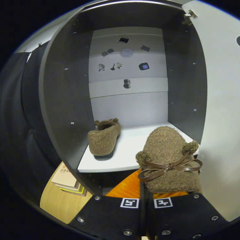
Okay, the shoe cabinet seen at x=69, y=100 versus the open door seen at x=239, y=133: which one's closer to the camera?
the open door
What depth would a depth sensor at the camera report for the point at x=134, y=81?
422 millimeters
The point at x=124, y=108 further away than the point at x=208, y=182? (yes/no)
yes
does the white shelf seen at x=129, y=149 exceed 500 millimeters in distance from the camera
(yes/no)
no
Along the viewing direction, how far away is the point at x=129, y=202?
61 millimeters
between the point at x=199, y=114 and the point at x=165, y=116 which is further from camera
the point at x=165, y=116
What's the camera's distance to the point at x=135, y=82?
423 millimeters
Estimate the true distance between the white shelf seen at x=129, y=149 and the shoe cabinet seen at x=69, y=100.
220 millimeters
